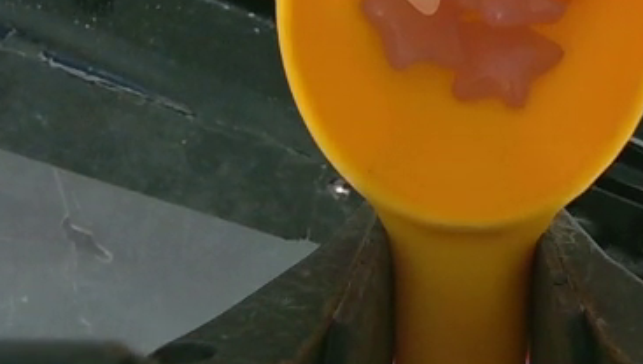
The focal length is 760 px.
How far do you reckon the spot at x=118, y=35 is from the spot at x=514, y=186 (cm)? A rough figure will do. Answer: 22 cm
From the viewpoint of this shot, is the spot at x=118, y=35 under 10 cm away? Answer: no
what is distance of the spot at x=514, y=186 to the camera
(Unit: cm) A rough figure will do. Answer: 11 cm
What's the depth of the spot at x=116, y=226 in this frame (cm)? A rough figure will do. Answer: 41 cm
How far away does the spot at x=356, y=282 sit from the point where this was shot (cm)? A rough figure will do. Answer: 10 cm
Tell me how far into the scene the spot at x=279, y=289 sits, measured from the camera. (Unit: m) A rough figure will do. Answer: 0.10 m
